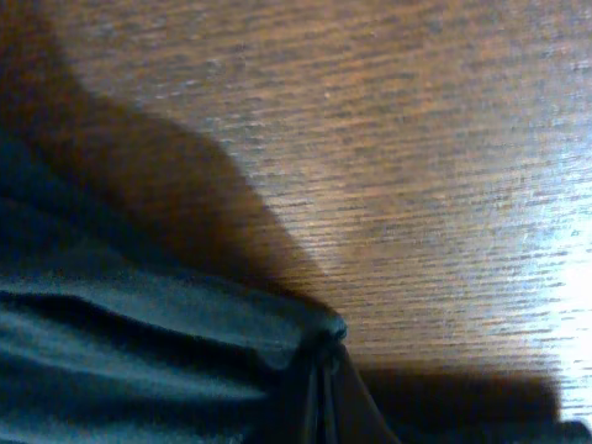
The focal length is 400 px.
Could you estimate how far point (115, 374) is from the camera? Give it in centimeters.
10.1cm.
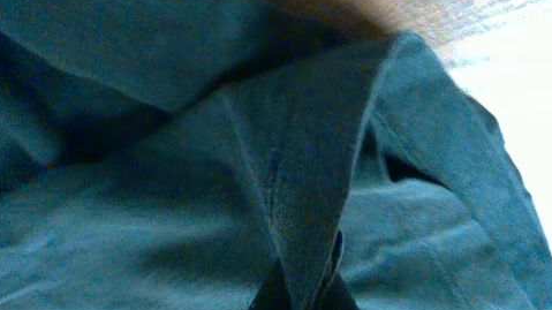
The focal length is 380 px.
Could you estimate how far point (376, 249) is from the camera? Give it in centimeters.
14.5cm.
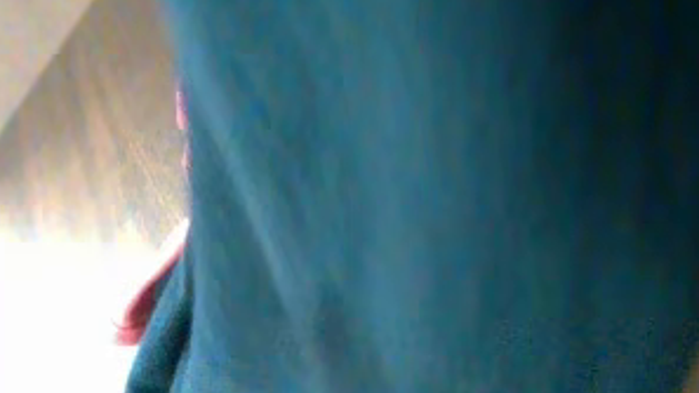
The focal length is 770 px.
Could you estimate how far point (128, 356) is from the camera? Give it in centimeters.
40.9cm.
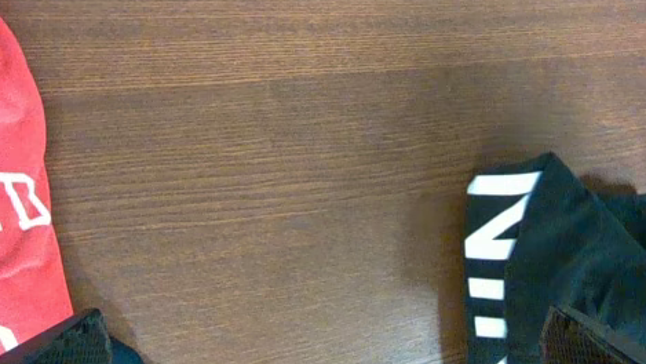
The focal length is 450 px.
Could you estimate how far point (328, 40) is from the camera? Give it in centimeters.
35.3cm.
